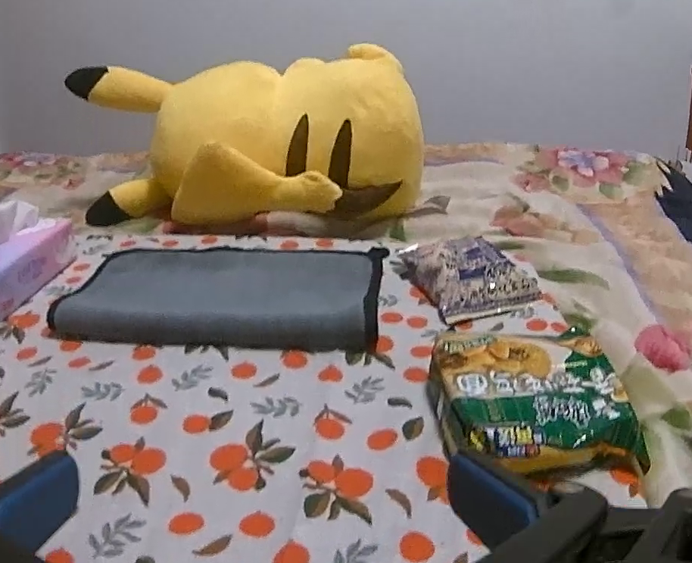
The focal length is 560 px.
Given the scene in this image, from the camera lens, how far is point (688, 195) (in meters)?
0.913

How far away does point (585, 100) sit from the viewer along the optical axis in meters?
1.698

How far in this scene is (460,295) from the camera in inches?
20.90

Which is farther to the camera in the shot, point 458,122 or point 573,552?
point 458,122

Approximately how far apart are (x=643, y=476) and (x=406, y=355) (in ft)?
0.721

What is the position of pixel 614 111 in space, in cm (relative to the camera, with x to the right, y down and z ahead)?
(92.8, -58.5, 170.2)

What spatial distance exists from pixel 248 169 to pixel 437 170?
0.422 meters

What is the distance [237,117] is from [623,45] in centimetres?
150.6

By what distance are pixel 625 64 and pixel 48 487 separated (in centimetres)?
199.2

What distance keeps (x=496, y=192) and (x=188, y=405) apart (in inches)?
26.39

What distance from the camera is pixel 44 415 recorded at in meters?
0.376

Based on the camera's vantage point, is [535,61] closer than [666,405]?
No

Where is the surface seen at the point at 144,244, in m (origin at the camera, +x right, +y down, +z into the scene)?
(-0.252, -0.049, 0.674)

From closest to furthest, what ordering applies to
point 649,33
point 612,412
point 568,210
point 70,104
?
point 612,412 → point 568,210 → point 649,33 → point 70,104

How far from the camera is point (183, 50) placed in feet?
5.579

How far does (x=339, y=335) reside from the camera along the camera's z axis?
46.6 centimetres

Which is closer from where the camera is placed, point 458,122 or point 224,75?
point 224,75

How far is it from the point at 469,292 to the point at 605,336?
0.148 metres

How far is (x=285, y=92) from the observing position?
0.749 metres

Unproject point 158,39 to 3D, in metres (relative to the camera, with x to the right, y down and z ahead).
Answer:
(-0.599, -0.825, 1.683)

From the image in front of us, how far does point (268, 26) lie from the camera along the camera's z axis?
65.38 inches

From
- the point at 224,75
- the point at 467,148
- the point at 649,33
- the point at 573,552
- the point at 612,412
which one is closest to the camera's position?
the point at 573,552

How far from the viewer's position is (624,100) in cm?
167.9
